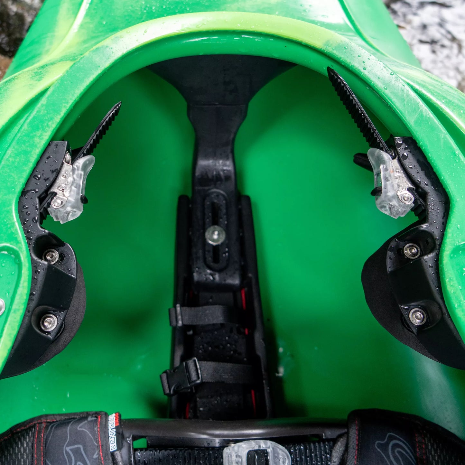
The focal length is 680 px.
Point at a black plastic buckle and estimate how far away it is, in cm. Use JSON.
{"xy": [181, 377], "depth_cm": 88.4}
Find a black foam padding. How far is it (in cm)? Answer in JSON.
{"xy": [386, 300], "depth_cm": 71.4}
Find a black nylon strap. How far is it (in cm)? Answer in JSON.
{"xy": [203, 375], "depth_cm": 88.5}
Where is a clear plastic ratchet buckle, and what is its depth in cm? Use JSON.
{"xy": [391, 184], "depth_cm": 68.3}
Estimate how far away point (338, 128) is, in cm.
95.4
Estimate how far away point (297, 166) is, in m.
1.008
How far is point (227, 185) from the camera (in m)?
1.006
